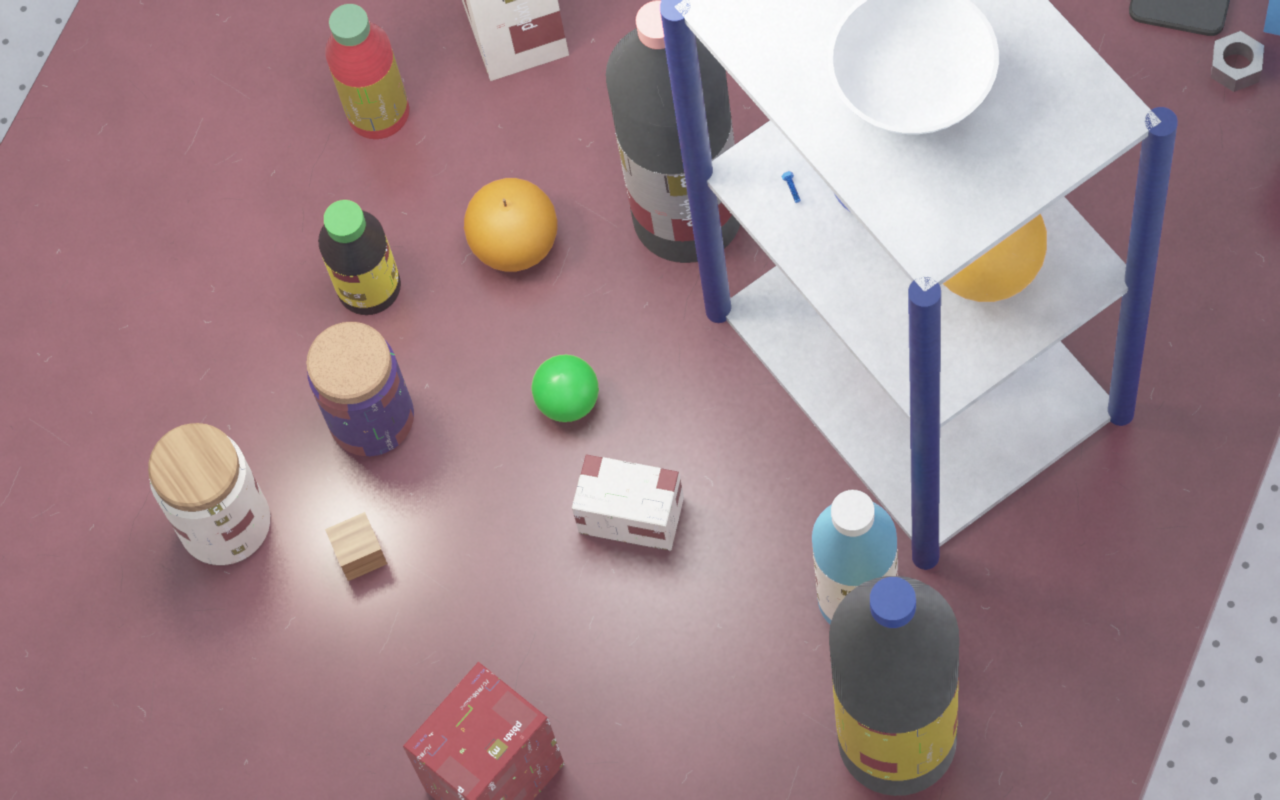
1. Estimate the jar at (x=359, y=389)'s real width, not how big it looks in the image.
~7 centimetres
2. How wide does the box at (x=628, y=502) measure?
~8 centimetres
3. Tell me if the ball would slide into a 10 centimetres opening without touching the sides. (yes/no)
yes
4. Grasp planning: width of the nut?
~4 centimetres
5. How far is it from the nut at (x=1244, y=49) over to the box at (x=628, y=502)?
~63 centimetres
